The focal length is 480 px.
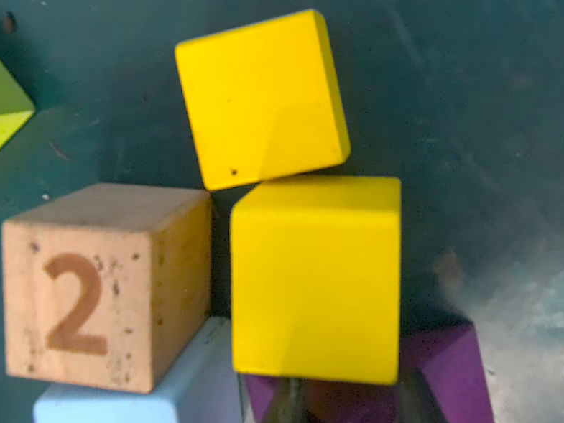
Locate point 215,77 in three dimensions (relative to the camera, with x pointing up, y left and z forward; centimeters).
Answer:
(2.5, 1.2, 9.4)

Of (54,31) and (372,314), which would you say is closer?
(372,314)

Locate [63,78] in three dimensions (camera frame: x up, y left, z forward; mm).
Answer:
(30, 51, 120)

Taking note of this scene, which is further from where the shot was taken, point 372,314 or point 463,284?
point 463,284

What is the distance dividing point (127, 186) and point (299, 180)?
0.043 metres

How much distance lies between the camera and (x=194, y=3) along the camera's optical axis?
0.355ft

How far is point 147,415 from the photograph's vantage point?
3.87 inches

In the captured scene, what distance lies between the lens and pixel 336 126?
0.094 meters

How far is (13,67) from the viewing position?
0.401 ft

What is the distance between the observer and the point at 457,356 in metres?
0.105

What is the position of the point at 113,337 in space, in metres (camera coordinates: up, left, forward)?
(-0.020, 0.030, 0.097)

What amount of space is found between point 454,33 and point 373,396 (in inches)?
2.74

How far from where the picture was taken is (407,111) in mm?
103

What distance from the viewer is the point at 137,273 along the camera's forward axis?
0.093 meters

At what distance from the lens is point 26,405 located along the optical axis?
0.475ft

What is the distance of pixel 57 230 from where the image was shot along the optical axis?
95mm

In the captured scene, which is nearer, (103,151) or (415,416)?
(415,416)

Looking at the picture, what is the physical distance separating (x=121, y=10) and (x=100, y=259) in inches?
2.16

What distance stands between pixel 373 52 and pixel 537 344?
0.072 m

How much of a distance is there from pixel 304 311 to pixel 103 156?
0.065 meters

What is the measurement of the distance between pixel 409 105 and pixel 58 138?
8.5cm
